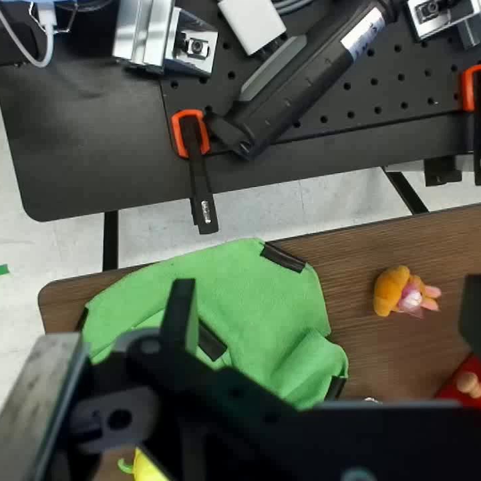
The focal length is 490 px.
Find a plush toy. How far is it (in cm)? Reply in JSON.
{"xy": [401, 292], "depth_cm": 52.9}
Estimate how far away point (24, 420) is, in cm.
8.7
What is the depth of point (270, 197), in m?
1.280
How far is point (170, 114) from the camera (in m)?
0.492
